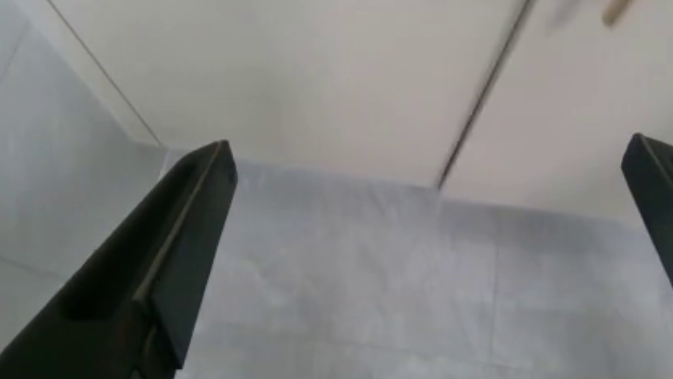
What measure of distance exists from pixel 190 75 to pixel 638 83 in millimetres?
431

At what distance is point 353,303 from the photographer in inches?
31.72

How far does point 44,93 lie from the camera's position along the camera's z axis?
0.550 meters

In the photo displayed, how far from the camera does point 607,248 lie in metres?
0.816

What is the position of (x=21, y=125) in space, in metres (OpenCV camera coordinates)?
(-0.302, -0.062, 0.530)

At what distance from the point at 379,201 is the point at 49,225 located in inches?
18.23

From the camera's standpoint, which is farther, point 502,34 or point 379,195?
point 379,195

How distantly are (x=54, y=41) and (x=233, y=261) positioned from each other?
1.342ft

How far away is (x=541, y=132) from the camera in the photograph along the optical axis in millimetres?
530

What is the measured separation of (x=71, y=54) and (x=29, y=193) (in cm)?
14.8

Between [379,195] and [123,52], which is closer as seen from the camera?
[123,52]

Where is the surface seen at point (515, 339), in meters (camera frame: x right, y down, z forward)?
(0.274, 0.231, 0.775)

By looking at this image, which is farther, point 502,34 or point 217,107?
point 217,107

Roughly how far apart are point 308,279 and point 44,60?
45.8 centimetres

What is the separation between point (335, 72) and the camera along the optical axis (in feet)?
1.639

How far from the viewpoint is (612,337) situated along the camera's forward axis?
0.769m

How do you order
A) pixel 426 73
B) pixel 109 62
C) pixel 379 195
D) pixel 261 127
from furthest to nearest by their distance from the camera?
pixel 379 195 > pixel 261 127 > pixel 109 62 > pixel 426 73

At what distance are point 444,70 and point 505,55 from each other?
0.060m

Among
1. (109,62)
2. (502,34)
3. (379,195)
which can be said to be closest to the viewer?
(502,34)

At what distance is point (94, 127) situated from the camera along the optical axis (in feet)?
2.122

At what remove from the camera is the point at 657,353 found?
2.494 ft

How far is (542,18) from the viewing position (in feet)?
1.226

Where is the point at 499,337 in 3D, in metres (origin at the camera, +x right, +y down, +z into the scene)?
(0.249, 0.228, 0.778)
